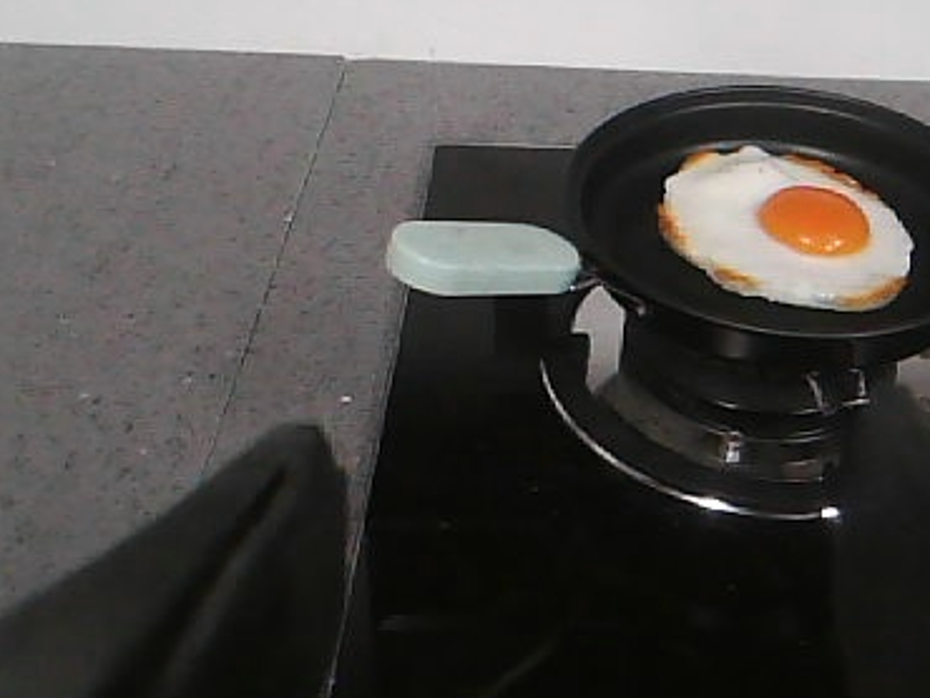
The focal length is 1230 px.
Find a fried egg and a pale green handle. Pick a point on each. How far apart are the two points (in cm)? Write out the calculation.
Fried egg: at (782, 229), depth: about 45.1 cm
Pale green handle: at (443, 257), depth: about 36.0 cm
Offset in the image plane: about 11.2 cm
Depth offset = 45.1 - 36.0 = 9.1 cm
Straight-line distance = sqrt(offset in the image plane^2 + depth offset^2) = sqrt(11.2^2 + 9.1^2) = 14.4 cm
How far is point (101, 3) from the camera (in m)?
0.691
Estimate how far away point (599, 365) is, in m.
0.475
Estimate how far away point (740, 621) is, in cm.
39.6
